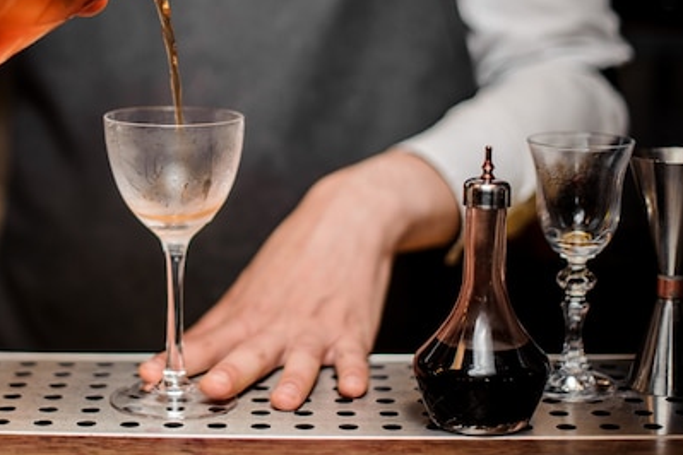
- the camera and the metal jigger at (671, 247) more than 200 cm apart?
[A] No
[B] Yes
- [A] No
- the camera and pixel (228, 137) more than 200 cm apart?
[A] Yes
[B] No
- [B] No
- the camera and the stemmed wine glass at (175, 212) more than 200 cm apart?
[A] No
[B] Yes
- [A] No
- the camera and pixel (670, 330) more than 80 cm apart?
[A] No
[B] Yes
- [B] Yes
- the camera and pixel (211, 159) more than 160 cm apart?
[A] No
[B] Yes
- [A] No
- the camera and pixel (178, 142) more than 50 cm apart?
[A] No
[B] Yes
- [B] Yes
